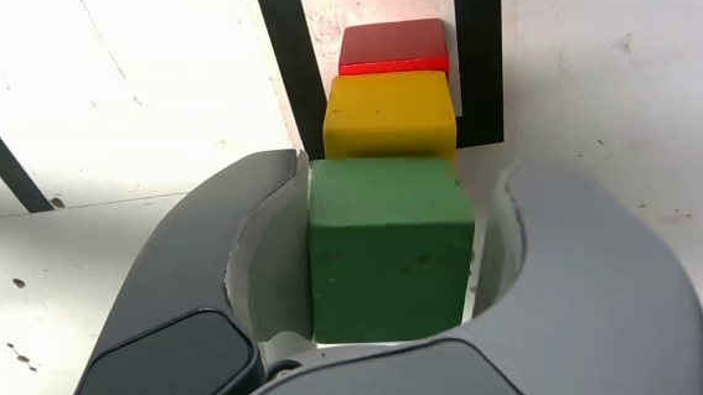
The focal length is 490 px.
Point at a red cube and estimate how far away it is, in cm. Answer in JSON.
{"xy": [412, 45], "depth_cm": 18.4}
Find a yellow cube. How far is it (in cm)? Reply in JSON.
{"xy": [398, 113], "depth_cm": 15.3}
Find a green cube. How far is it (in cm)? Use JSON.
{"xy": [378, 230], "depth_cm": 11.1}
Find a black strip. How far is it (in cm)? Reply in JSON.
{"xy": [29, 190], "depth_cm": 29.6}
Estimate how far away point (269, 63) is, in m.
0.224
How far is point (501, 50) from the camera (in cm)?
20.7
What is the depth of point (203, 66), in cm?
22.9
